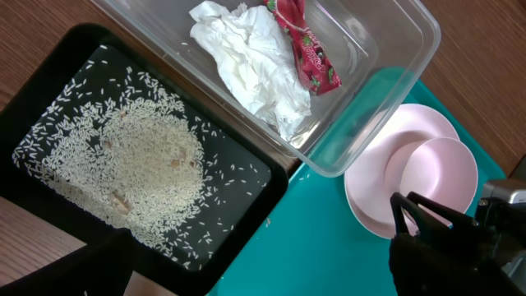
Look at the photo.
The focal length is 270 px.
### Give the horizontal offset in the image from the fingertips to the napkin at (247, 57). Measure in millimetres. A rough figure will do. Just the number. Positive means right.
-18

### Tool tip moves 300 mm along its heading. Still short of the red wrapper at (308, 49) afterwards? Write 1 for yes and 0 for no.
0

### What's the fingertip-to-target distance if the target is the rice scraps at (124, 165)? Measure in millimetres. A rough figure will do. Just the number.
263

### Left or right: which way must the jaws travel to line up with the red wrapper at (308, 49)?
right

### How far in the gripper's pointing direction does the napkin at (247, 57) lie beyond the fingertips? Measure in millimetres. A rough figure will do. Just the number.
234

### vertical gripper-frame offset to the red wrapper at (308, 49)? Measure in millimetres. A rough figure will do. Just the number. Count up as positive.
42

